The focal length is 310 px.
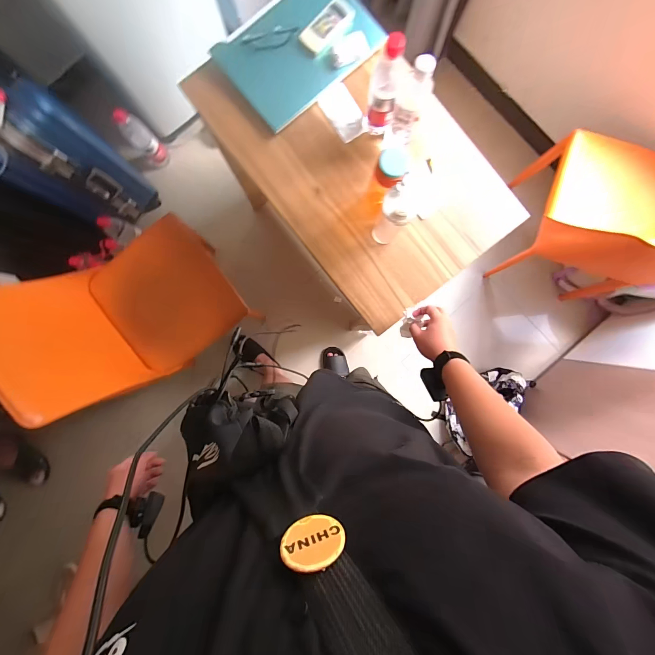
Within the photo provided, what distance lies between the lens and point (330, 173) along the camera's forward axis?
2.568 feet

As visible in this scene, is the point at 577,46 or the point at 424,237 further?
the point at 577,46

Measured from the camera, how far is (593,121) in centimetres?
153.9

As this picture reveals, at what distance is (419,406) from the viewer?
4.698ft

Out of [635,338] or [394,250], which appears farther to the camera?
[635,338]

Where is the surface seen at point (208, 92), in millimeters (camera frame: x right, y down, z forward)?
(-290, -573, 762)

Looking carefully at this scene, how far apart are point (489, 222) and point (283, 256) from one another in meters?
0.901

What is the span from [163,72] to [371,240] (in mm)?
1237

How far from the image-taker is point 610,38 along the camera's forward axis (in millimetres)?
1301

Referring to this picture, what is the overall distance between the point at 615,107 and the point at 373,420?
77.79 inches

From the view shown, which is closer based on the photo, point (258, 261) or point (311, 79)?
point (311, 79)

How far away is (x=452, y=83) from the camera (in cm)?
152.7

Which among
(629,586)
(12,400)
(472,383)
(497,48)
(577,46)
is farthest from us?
(497,48)

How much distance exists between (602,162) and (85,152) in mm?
2098

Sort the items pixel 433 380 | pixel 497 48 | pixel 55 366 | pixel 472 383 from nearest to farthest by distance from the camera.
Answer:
pixel 472 383 → pixel 433 380 → pixel 55 366 → pixel 497 48

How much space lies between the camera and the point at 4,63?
35.30 inches

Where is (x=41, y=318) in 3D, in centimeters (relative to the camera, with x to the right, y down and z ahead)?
(-80.8, -2.5, 88.1)

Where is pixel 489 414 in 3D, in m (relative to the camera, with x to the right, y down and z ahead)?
(0.240, 0.129, 0.463)

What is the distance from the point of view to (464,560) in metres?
0.181

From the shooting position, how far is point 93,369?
947mm

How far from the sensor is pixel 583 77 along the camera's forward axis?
57.21 inches

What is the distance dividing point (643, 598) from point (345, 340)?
4.520ft

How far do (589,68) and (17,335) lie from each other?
2410 mm
